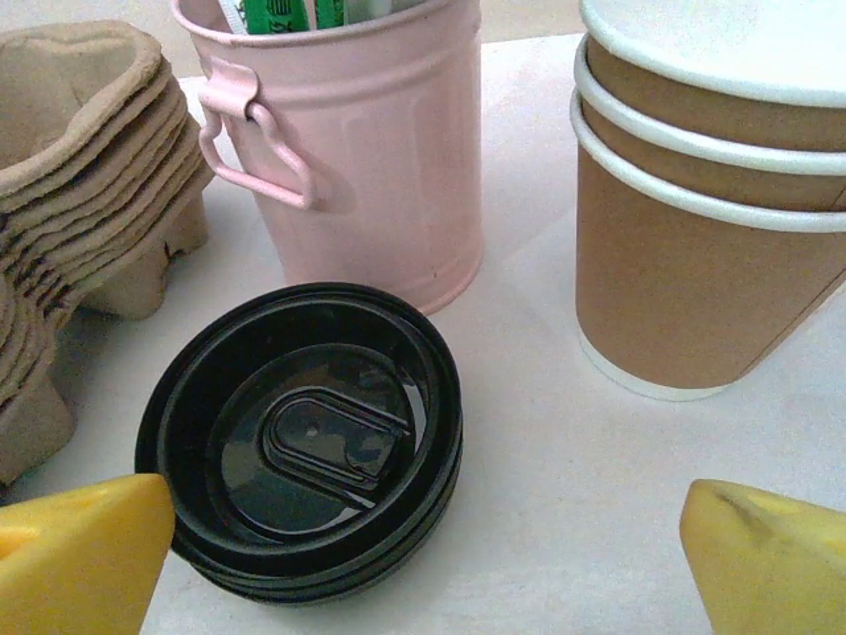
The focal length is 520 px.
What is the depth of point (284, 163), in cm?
15.1
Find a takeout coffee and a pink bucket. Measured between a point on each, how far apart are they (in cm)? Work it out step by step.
Takeout coffee: pixel (312, 443), depth: about 15.3 cm
Pink bucket: pixel (358, 159), depth: about 15.1 cm
Offset across the image: about 8.4 cm
Depth offset = 15.3 - 15.1 = 0.2 cm
Total distance = sqrt(offset across the image^2 + depth offset^2) = sqrt(8.4^2 + 0.2^2) = 8.4 cm
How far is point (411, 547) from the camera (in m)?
0.13
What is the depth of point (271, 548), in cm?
12.1
